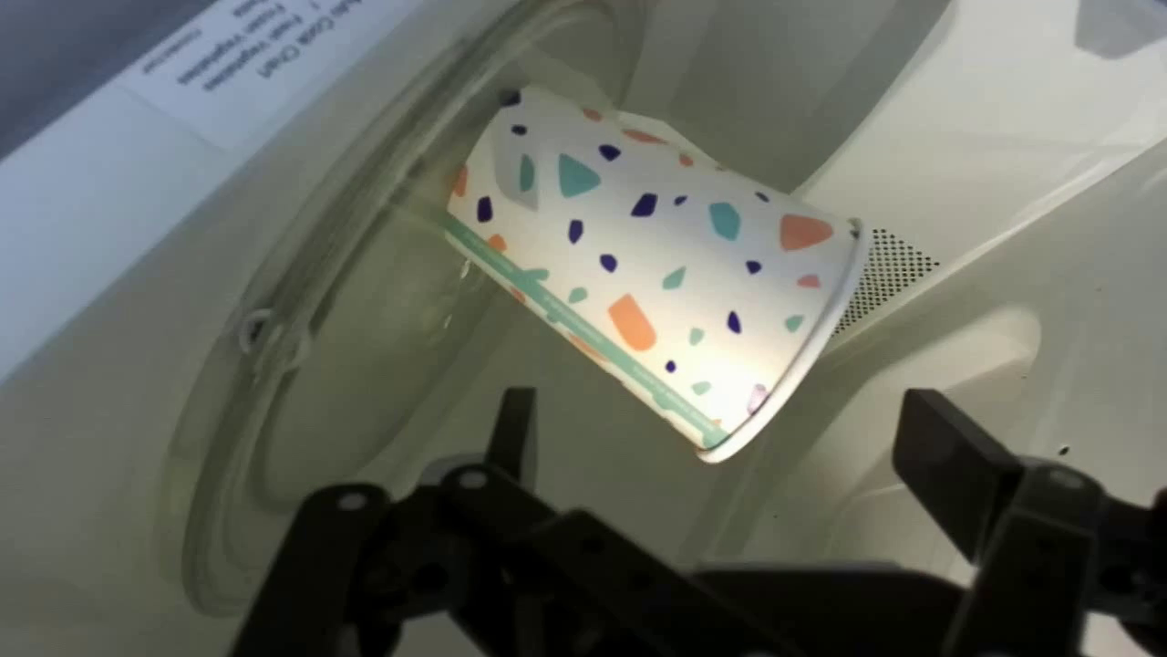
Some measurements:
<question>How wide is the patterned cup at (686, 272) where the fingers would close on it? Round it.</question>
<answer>7 cm.</answer>
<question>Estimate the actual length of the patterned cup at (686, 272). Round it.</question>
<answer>12 cm.</answer>
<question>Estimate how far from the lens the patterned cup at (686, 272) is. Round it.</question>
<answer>18 cm.</answer>
